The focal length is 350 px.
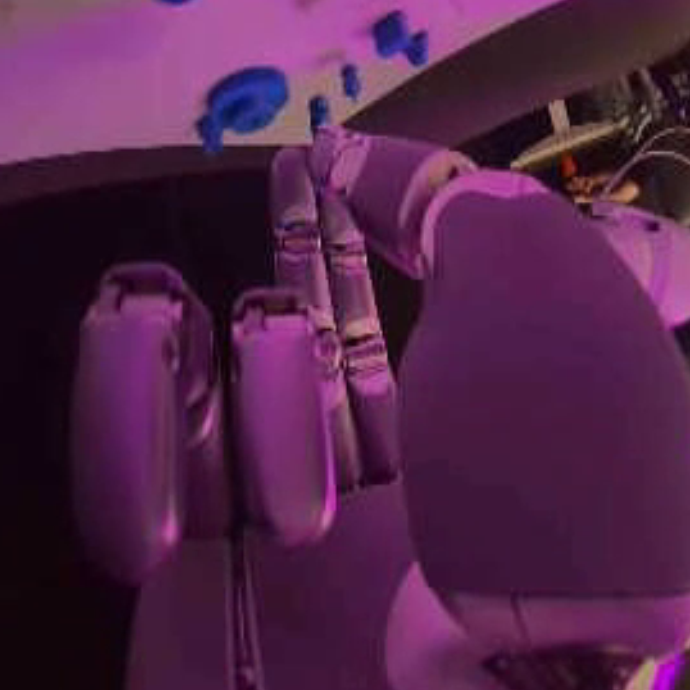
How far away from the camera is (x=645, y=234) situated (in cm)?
27.7

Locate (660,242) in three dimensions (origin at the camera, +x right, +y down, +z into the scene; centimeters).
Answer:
(35.4, -8.3, 27.4)

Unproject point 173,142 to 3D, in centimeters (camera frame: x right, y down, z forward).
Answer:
(-14.9, -12.6, 25.3)

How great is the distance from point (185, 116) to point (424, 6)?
182 millimetres

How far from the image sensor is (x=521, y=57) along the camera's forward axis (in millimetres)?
289

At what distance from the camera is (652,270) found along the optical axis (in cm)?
27.5

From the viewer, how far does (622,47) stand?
0.285 metres

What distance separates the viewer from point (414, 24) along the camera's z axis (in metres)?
0.191

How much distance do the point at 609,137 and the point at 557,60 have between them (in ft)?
4.240

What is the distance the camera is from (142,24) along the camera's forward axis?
12.5cm

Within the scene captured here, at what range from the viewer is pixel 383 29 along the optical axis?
0.582 ft

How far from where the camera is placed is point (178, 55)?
0.520 feet

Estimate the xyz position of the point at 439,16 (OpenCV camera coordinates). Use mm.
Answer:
(58, -182, 188)

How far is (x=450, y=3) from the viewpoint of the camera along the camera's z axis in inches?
6.85

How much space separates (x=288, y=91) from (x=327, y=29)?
0.056 metres

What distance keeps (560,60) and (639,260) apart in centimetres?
22.7
